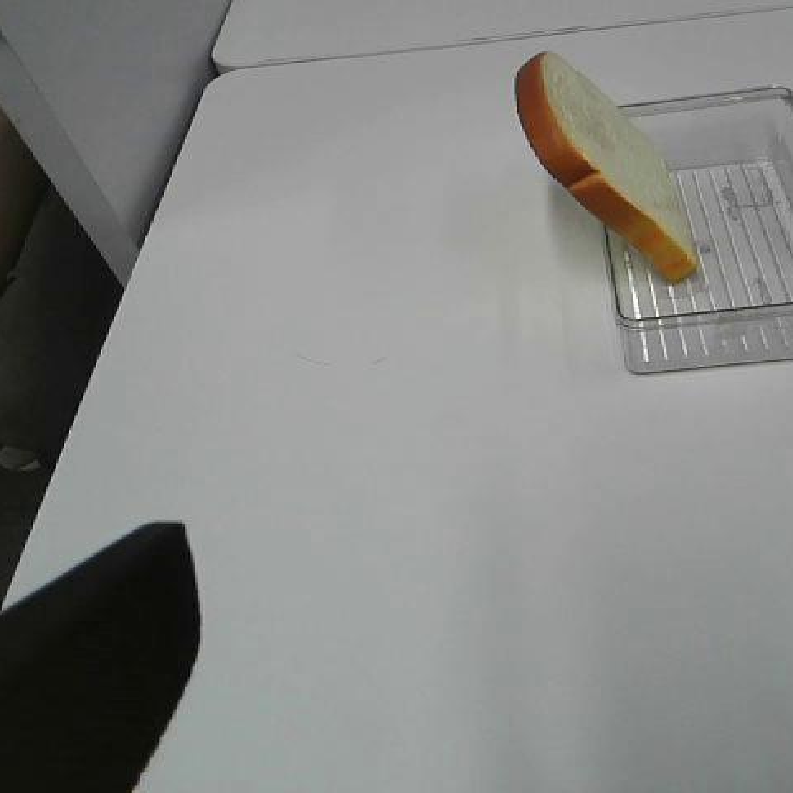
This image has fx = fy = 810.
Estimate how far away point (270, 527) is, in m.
0.409
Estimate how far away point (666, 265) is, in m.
0.472
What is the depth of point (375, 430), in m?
0.441
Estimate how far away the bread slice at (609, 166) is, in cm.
46.1
